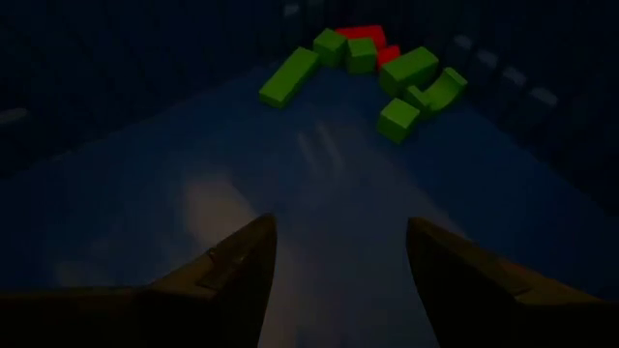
In this picture, the green block seen at (282,86) is left of the gripper or right?
Answer:
Left.
What's the hand-relative offset to the red block seen at (390,52)? A rough figure will do.
Answer:
Right by 9 cm, up by 6 cm, forward by 31 cm.
Please tell me the depth of the greenish rectangular block seen at (409,71) as seen from the camera. A rough figure will do.
Answer:
35 cm.
How far is the green block seen at (282,86) in front of your fingers, counting only the gripper's forward direction? A rough figure will do.
Answer:
27 cm.
Am I supposed to move up or down in my camera frame to point at the greenish rectangular block seen at (409,71)?
Answer:
Up.
On which side, left or right, of the fingers is the greenish rectangular block seen at (409,71)?
Answer:
Right.
